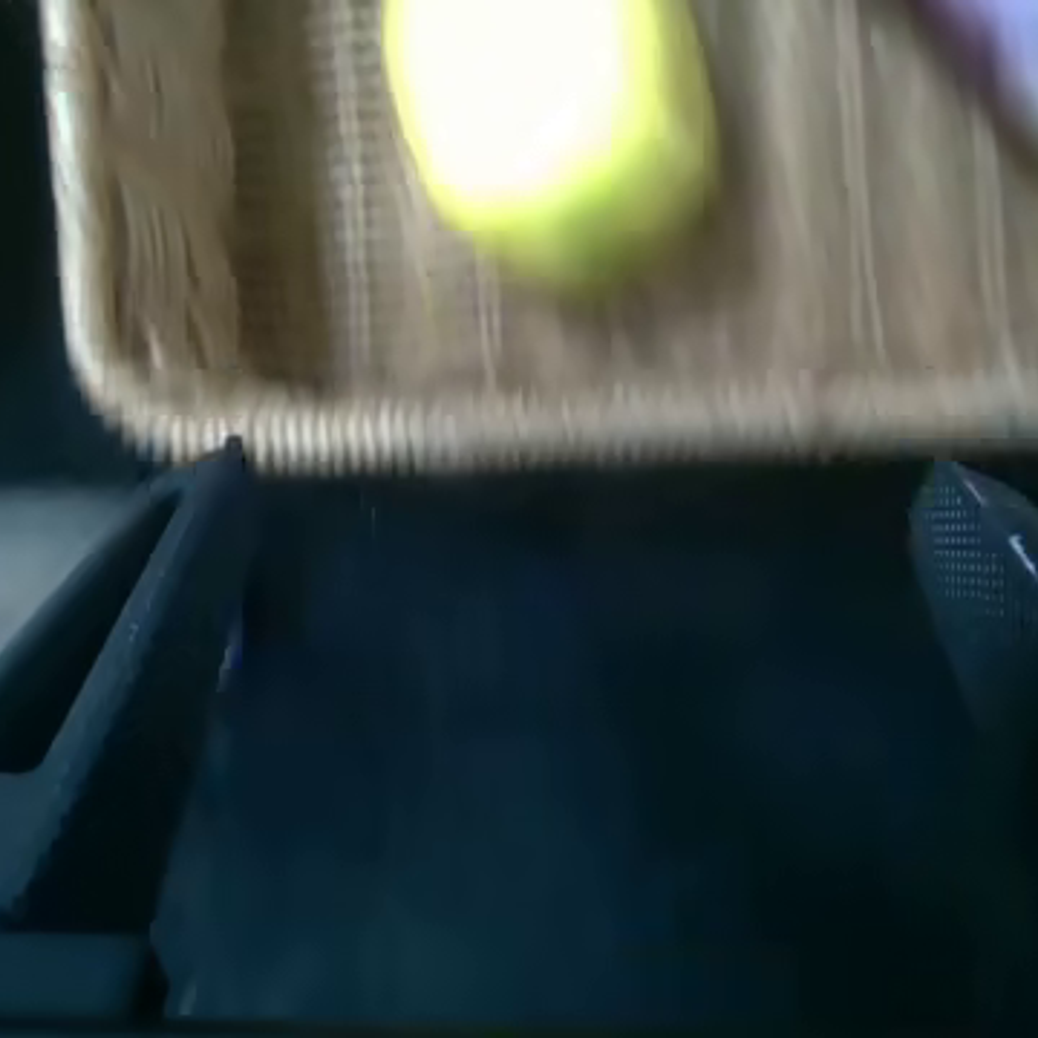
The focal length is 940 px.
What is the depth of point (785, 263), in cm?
22.0
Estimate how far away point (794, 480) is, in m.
0.225
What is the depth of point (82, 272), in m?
0.173
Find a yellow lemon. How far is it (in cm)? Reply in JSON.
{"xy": [549, 87], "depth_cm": 16.5}
